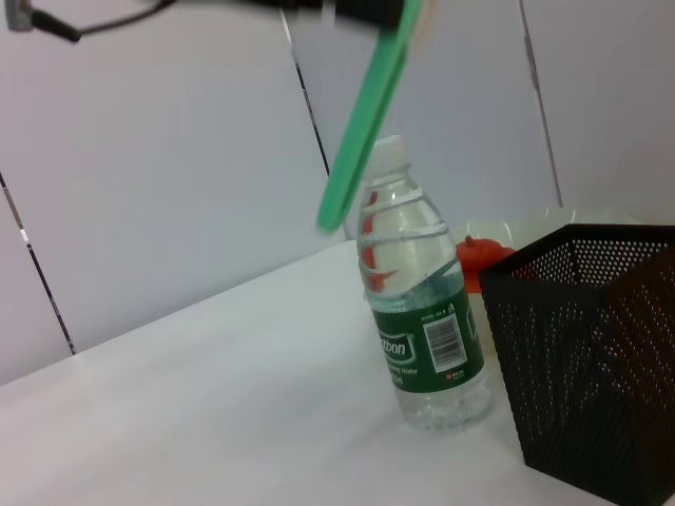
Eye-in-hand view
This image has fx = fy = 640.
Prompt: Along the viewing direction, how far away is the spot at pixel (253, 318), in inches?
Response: 28.3

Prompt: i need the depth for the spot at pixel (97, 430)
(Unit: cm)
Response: 54.5

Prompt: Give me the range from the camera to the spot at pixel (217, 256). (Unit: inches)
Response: 34.6

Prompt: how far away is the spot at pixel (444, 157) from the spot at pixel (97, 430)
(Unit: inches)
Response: 17.6

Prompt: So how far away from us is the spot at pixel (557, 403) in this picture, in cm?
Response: 30.0

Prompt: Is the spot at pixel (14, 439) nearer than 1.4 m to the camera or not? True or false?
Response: True

